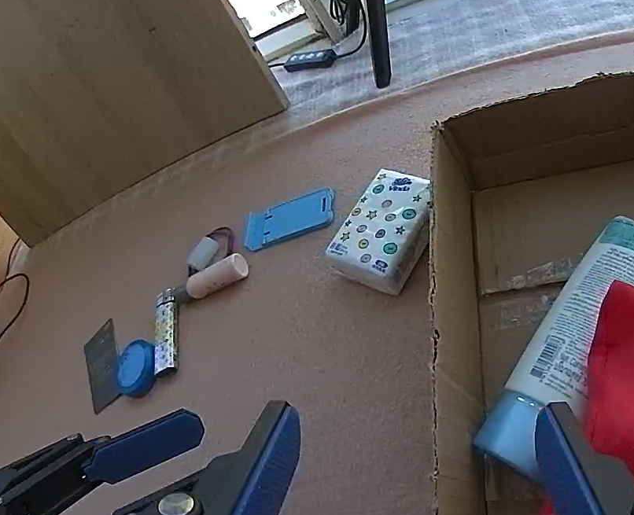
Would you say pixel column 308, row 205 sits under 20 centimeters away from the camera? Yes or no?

no

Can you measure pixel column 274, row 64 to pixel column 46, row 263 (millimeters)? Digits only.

443

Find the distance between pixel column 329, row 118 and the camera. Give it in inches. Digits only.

17.0

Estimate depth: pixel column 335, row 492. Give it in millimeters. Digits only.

249

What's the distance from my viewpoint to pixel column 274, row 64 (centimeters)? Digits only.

56.7

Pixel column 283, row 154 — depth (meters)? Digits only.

0.445

